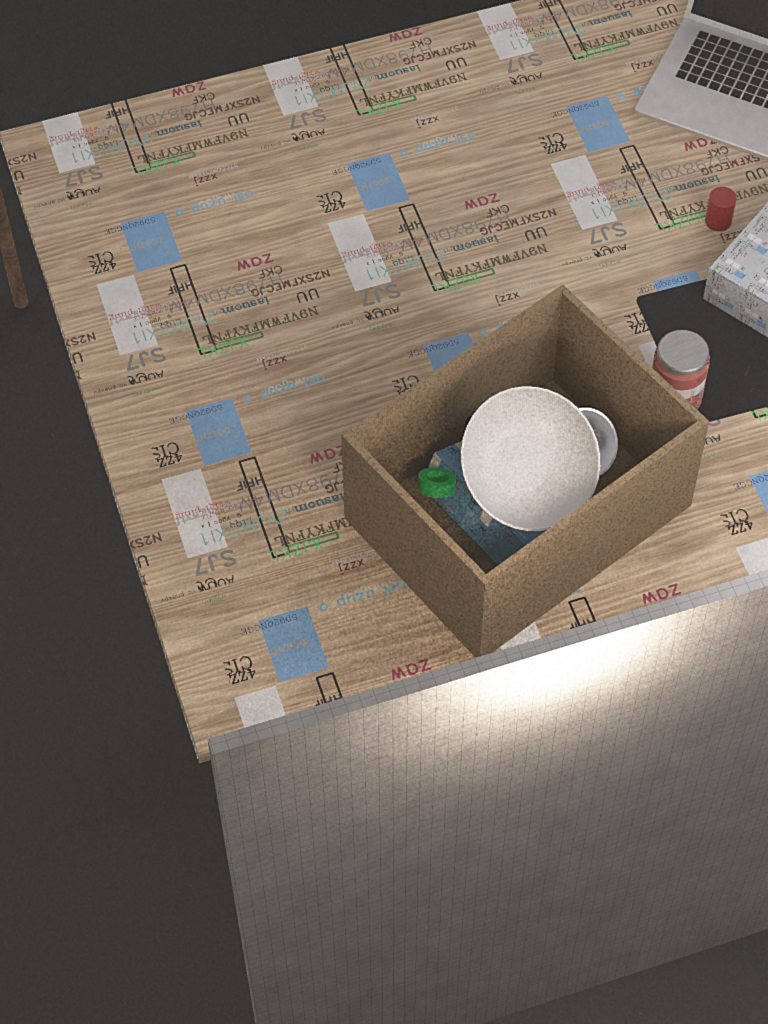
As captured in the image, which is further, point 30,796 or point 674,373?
point 30,796

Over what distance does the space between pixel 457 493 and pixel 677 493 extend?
0.310m

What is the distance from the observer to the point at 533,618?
121.75 inches

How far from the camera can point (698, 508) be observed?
3.198 m

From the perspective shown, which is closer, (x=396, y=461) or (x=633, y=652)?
(x=633, y=652)

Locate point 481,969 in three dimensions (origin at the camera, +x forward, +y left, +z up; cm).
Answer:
(343.3, -15.1, -70.7)

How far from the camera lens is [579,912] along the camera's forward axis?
3.359 metres

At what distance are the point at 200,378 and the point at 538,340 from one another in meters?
0.517

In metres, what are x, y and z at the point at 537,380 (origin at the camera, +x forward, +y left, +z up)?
(3.276, -0.226, 0.194)

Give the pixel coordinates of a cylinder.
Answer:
(720, 209)

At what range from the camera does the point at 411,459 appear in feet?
10.427

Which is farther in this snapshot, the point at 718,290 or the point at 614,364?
the point at 718,290

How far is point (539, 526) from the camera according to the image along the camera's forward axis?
3.008m

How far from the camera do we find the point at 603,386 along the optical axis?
3.187m

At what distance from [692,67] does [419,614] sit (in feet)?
3.619

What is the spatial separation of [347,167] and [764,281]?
69.3cm

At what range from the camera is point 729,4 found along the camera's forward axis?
11.941 ft

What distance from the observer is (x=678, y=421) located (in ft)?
10.043

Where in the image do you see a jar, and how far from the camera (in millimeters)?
(683,363), 3180 millimeters
